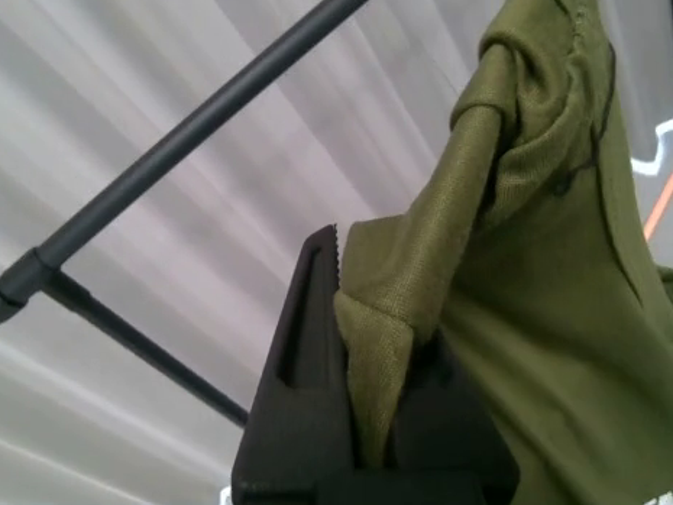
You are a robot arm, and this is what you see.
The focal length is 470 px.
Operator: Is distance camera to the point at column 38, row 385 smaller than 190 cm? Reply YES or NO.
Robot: YES.
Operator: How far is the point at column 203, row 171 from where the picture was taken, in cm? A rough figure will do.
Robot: 102 cm.
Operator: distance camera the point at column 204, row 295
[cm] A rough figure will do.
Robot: 116 cm.
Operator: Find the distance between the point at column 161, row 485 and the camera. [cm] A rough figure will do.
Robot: 135 cm.
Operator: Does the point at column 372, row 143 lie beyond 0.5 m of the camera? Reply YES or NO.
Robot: YES.
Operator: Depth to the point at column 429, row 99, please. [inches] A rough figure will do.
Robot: 45 in.
